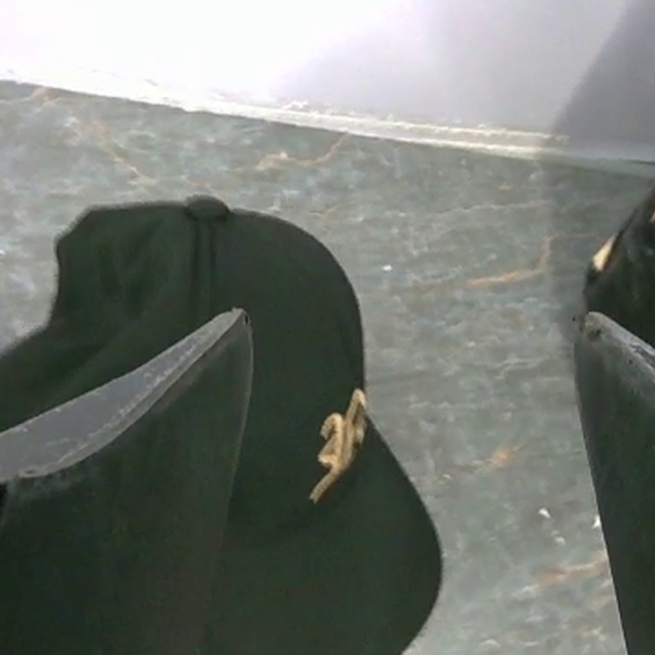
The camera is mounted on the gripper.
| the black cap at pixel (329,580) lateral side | left |
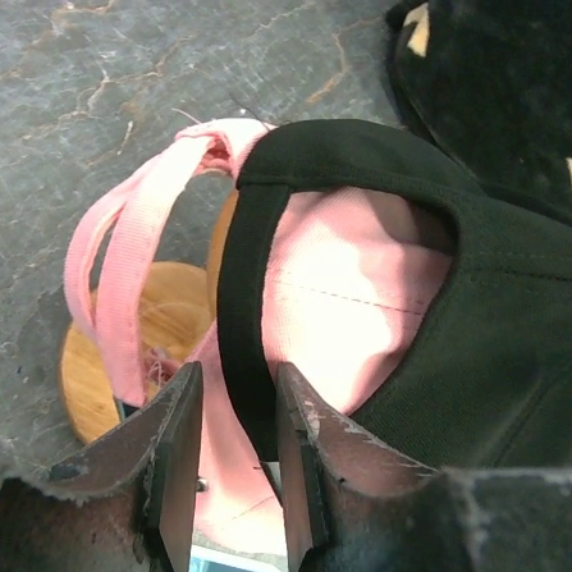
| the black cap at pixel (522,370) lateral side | right |
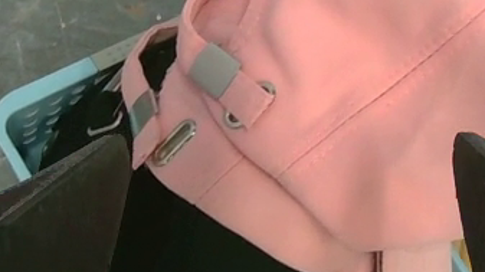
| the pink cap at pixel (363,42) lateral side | right |
